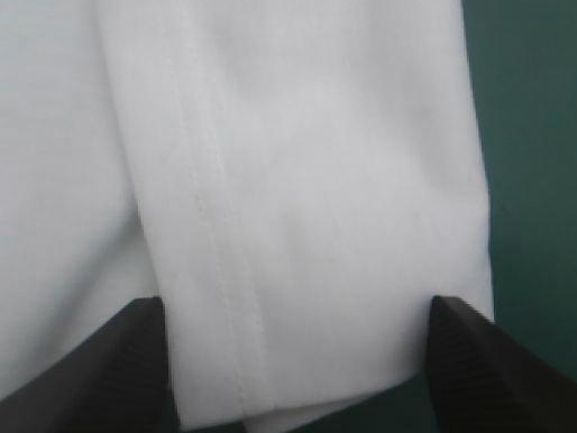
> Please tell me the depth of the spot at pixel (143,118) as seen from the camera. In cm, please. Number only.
13.2
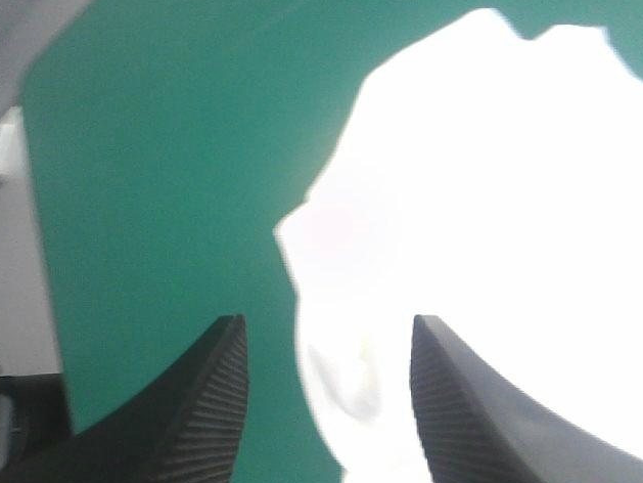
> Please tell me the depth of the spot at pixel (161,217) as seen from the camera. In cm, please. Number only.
37.2
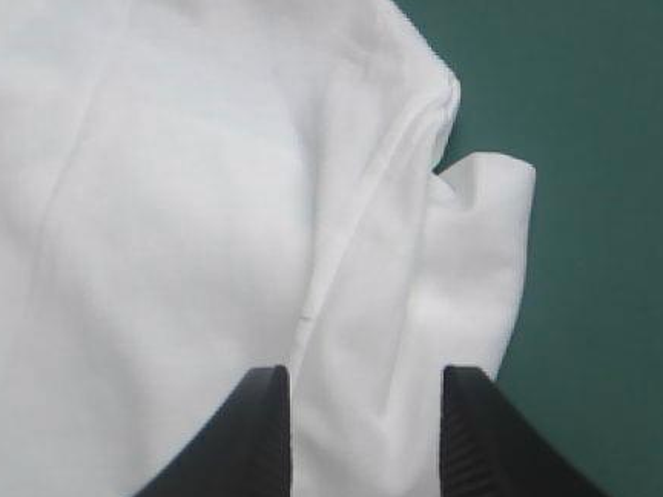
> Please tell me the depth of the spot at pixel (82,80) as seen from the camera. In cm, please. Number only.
28.7
